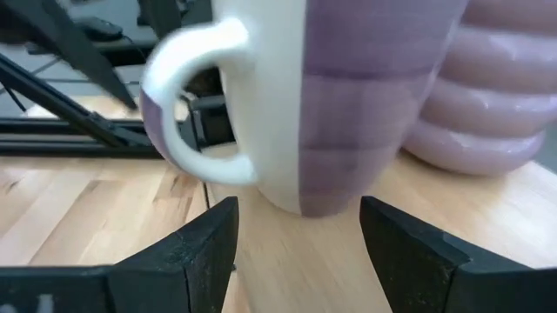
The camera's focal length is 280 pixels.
Question: Which direction, up or down in its own view, must the hand go to point right at the handled purple mug at 348,104?
Options: up | down
Answer: up

Question: quick check: the handled purple mug at 348,104 left or right of the tool tip
Options: left | right
Answer: right

Question: what is distance of the handled purple mug at 348,104 to the camera
Options: 8.0 cm | 36.5 cm | 77.9 cm | 17.1 cm
Answer: 8.0 cm

